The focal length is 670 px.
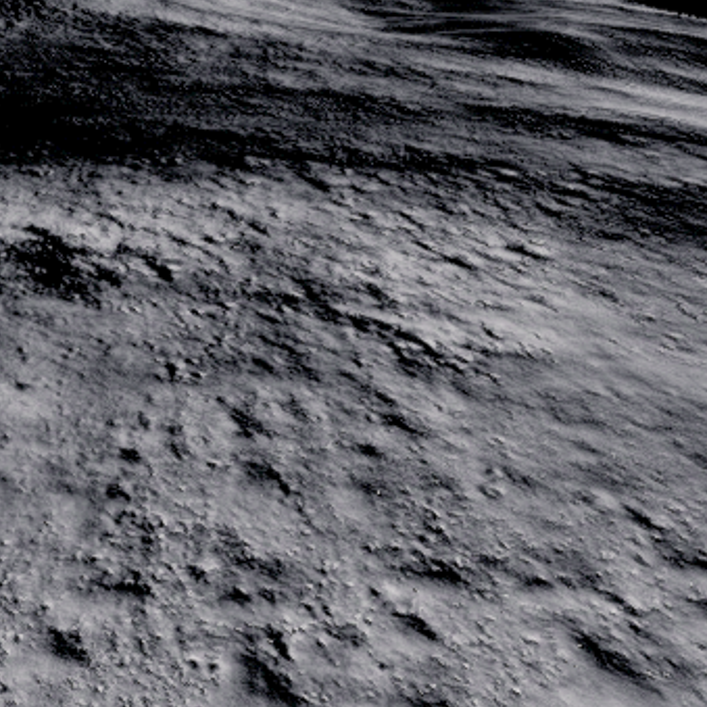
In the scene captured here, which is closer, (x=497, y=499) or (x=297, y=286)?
(x=497, y=499)

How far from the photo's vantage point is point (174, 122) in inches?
1673

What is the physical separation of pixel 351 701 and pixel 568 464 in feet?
21.0

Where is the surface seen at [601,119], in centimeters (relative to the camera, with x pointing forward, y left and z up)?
(4747, -1753, 1629)

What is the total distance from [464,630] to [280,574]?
2.56m

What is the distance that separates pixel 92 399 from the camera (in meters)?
13.3

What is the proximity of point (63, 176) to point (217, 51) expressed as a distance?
120 ft

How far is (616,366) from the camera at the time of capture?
52.1ft

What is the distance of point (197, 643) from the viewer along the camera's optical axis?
308 inches

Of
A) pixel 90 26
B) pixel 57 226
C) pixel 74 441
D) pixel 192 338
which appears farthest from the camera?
pixel 90 26

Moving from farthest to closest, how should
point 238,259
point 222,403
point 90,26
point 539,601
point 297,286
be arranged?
point 90,26 → point 238,259 → point 297,286 → point 222,403 → point 539,601

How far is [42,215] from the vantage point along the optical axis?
87.4 ft

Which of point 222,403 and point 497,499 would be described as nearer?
point 497,499

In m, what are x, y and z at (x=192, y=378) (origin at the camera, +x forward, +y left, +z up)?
(14.23, 3.37, -0.57)

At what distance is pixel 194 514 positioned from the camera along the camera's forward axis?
33.1 feet

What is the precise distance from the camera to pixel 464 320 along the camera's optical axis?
18.0 metres

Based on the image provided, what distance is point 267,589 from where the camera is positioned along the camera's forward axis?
8710mm

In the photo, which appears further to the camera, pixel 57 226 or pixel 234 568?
pixel 57 226

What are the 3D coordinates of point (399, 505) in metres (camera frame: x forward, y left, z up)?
(10.51, -0.75, -2.45)

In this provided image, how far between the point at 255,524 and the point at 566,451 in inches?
236

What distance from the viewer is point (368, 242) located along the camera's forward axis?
78.2ft

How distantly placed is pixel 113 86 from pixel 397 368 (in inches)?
1722

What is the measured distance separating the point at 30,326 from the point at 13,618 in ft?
32.8
